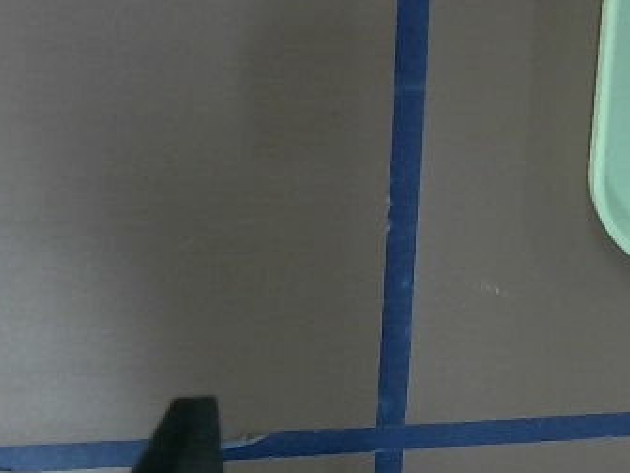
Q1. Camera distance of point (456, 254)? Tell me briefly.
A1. About 28.1 cm from the camera.

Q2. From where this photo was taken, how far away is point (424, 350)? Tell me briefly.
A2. The camera is 29.3 cm from point (424, 350).

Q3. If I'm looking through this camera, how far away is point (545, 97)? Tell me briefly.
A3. 26.5 cm from the camera.

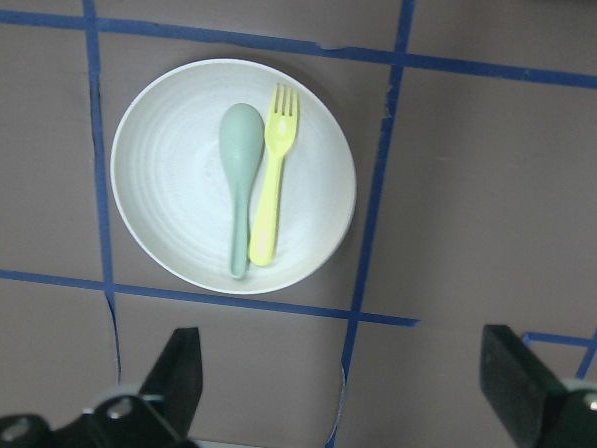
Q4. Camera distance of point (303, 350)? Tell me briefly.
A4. About 47.2 cm from the camera.

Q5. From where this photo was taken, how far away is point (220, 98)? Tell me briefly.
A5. The camera is 37.3 cm from point (220, 98).

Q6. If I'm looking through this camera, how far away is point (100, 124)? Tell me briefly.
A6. 39.0 cm from the camera.

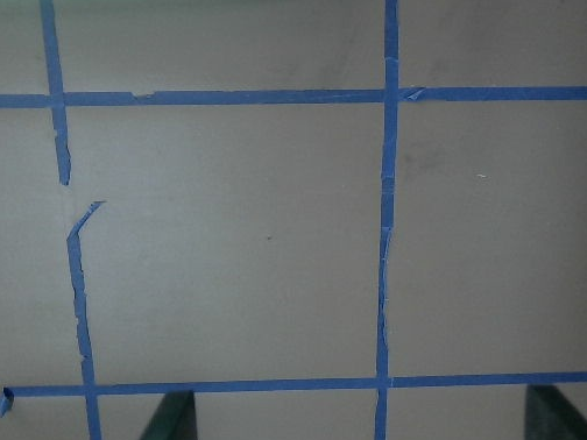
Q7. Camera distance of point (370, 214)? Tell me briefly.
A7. About 42.0 cm from the camera.

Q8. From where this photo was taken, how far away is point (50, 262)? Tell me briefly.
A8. The camera is 43.1 cm from point (50, 262).

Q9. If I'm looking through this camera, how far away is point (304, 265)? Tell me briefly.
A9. 43.2 cm from the camera.

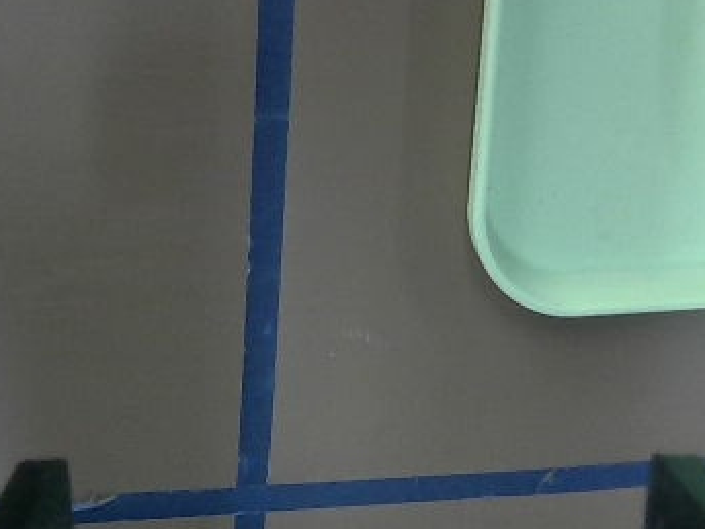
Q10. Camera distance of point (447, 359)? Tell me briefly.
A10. About 30.0 cm from the camera.

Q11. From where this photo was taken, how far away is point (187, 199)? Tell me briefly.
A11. The camera is 26.2 cm from point (187, 199).

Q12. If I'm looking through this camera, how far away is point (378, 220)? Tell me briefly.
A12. 27.8 cm from the camera.

